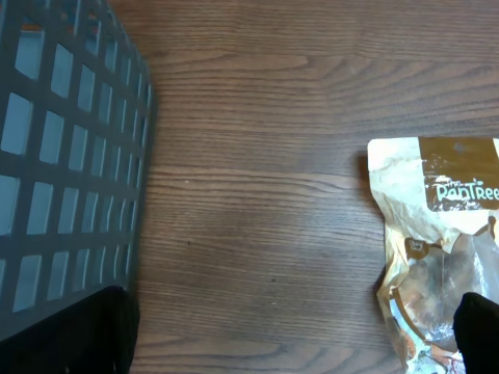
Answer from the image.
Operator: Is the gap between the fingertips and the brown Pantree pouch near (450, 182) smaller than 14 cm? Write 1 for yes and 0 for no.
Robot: 0
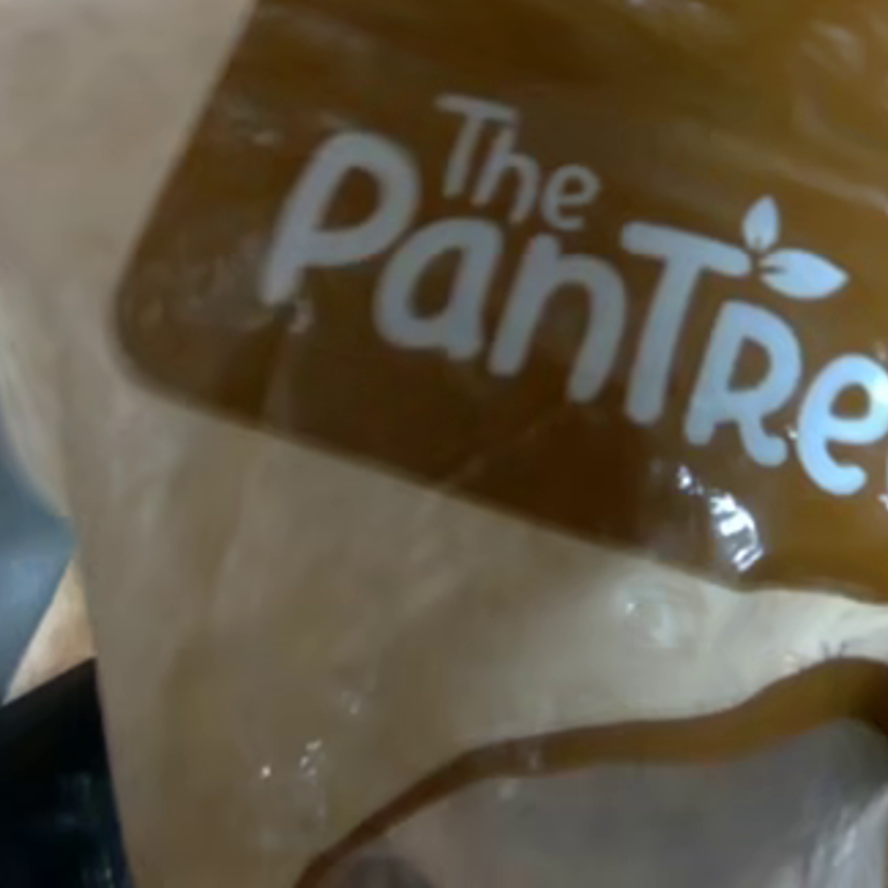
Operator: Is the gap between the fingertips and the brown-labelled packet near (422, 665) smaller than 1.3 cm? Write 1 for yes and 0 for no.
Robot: 0
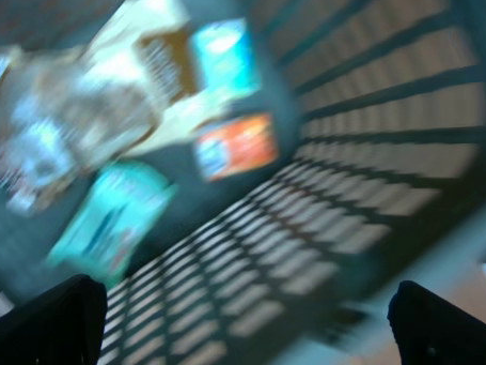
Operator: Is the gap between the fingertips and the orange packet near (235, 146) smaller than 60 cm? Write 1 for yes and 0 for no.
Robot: 1
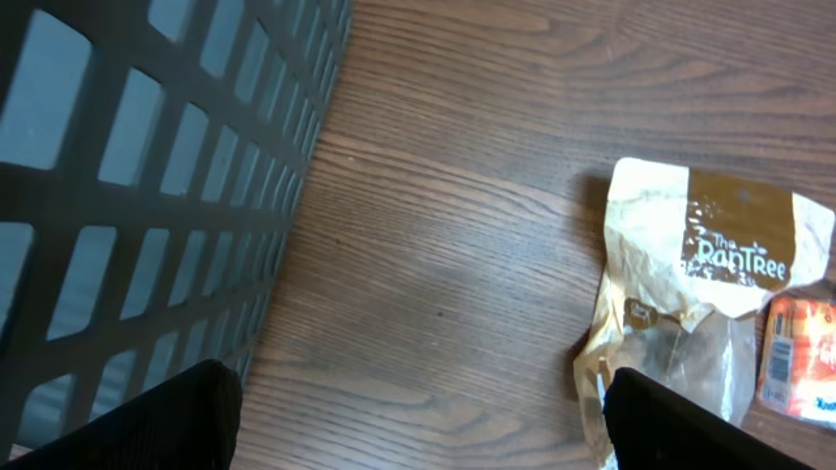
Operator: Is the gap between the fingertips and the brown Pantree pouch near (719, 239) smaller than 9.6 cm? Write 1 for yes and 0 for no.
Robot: 0
